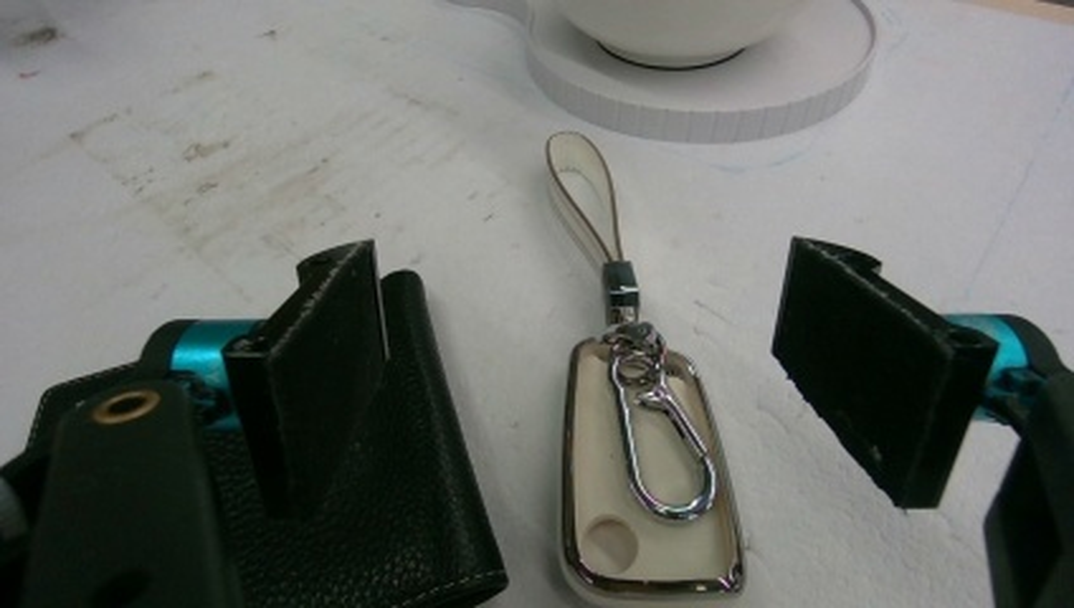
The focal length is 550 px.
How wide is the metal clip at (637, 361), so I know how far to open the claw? 0.7in
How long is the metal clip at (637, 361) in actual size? 2.1in
